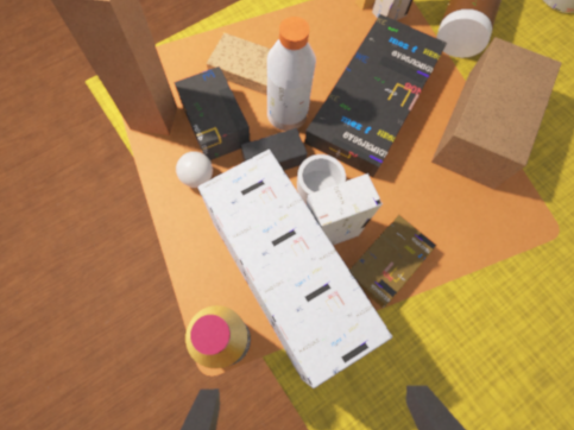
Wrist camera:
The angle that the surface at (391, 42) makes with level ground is 0°.
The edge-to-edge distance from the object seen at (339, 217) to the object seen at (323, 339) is 0.004 metres.
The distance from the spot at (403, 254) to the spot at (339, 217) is 0.124 metres.
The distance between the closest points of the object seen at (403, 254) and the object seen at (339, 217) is 0.018 metres.
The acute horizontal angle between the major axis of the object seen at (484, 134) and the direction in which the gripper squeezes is 61°.
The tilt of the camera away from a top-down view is 19°.
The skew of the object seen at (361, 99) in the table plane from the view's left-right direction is 61°.
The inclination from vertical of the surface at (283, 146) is 90°.
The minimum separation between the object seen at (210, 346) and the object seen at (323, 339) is 0.023 metres.
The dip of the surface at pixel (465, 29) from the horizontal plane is 90°.
